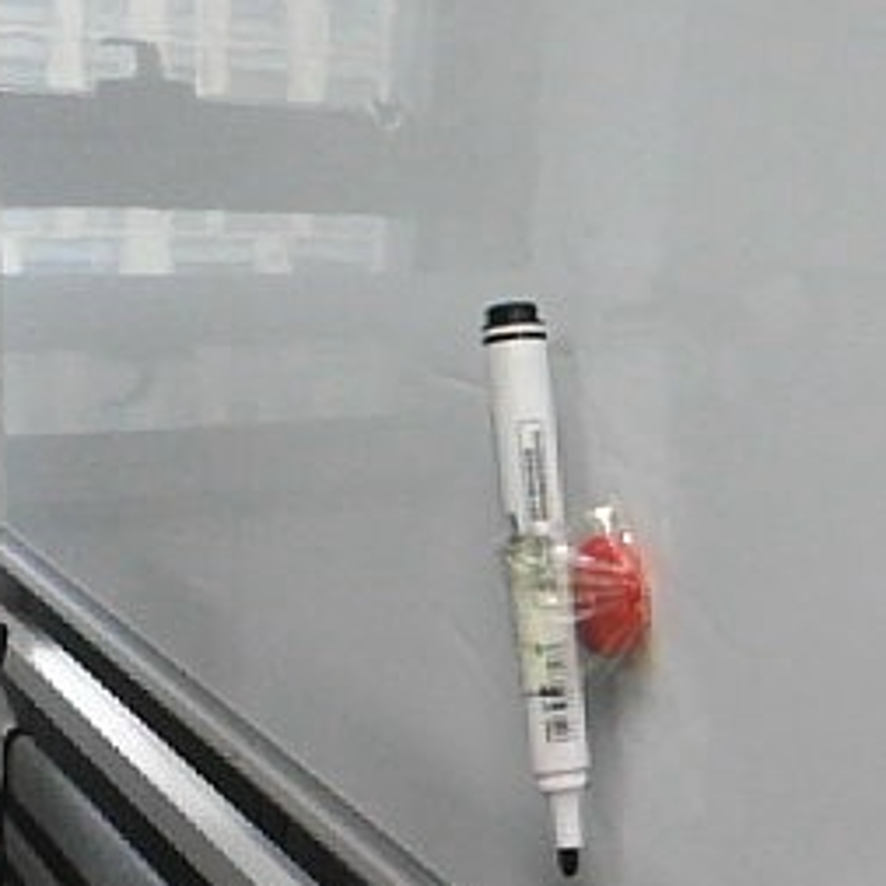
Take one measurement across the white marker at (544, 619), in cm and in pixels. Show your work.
True span ≈ 13.4 cm
Endpoints: (511, 306), (572, 874)
Span in pixels = √((572 - 511)² + (874 - 306)²) = 571 px
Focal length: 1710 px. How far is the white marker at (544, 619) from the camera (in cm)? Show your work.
Depth = focal length × true span / span in pixels = 1710 × 13.4 / 571 = 40.1 cm
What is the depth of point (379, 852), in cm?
53.1
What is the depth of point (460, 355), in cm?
45.3
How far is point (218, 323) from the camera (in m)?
0.580
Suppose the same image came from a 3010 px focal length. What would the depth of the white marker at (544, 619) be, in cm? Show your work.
Depth = focal length × true span / span in pixels = 3010 × 13.4 / 571 = 70.6 cm
